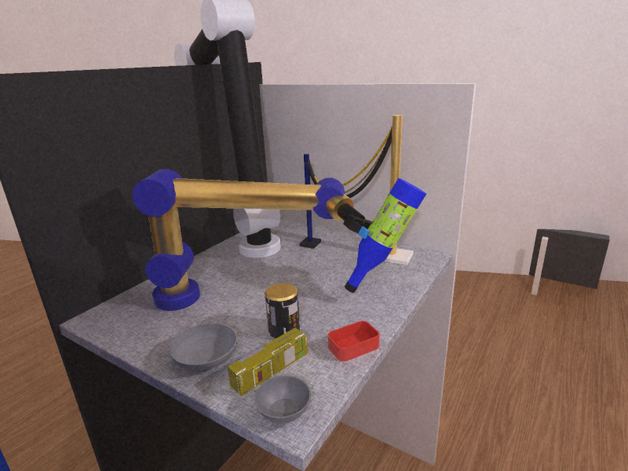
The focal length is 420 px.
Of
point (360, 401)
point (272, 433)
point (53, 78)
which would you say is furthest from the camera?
point (360, 401)

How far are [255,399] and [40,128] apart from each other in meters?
0.747

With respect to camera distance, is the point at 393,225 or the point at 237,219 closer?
the point at 393,225

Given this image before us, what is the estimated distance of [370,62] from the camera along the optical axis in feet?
8.967

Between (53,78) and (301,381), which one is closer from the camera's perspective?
(301,381)

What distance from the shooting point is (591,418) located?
185.8 centimetres

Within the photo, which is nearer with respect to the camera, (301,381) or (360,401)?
(301,381)

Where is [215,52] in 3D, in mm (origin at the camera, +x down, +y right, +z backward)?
(-559, -302, -1272)

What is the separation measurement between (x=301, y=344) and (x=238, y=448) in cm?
118.5

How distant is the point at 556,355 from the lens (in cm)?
225.1

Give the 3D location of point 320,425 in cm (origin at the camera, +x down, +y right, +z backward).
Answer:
(32.9, 1.2, -71.7)

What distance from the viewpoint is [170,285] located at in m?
1.046

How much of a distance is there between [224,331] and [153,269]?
257mm

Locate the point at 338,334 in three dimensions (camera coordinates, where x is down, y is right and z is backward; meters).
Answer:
(0.220, 0.055, -0.920)

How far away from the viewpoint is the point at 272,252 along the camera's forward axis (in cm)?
134.0

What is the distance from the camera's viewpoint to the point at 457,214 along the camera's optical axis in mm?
1259

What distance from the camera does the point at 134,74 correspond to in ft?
3.534

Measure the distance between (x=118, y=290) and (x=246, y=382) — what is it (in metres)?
0.568

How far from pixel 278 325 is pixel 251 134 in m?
0.597

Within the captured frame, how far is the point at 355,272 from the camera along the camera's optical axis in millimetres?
1030

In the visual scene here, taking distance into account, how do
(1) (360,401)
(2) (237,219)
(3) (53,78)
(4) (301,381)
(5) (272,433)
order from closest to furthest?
(5) (272,433) → (4) (301,381) → (3) (53,78) → (2) (237,219) → (1) (360,401)

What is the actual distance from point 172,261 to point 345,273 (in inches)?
19.14

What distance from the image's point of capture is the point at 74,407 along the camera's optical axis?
6.693ft
